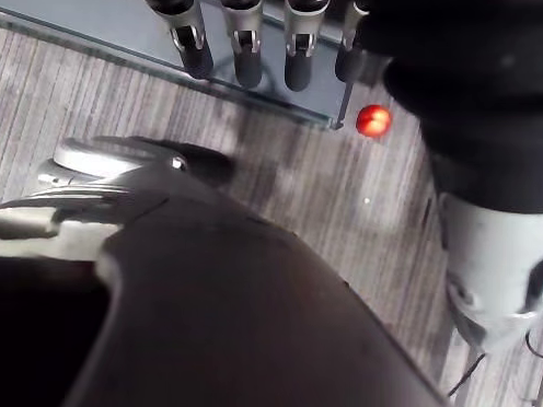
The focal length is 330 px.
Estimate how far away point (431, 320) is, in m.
0.607
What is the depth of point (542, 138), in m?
0.062
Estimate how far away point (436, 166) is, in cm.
8.4
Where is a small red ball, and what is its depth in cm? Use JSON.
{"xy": [373, 123], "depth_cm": 53.6}
